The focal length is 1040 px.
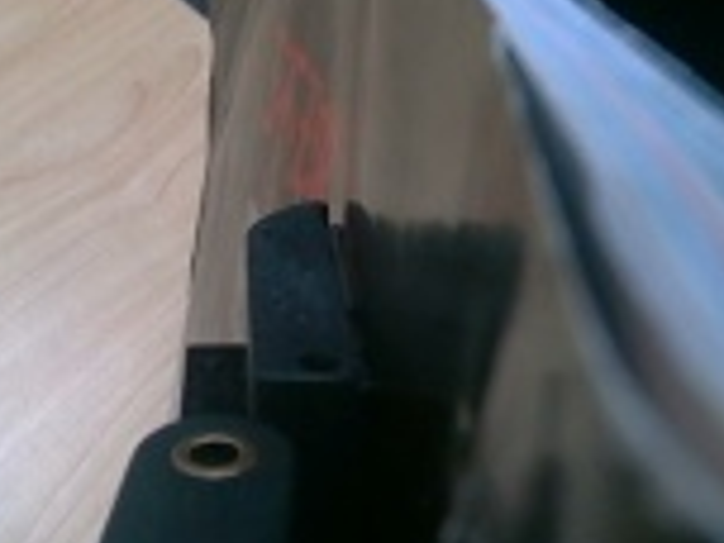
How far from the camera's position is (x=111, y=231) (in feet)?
1.340

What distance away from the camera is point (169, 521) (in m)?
0.067

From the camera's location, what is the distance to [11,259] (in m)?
0.379

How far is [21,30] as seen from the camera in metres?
0.442

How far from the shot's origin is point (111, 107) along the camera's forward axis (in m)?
0.443

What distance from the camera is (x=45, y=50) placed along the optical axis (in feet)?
1.452

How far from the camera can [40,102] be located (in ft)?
1.399

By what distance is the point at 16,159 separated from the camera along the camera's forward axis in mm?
404

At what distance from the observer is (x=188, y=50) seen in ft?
1.598
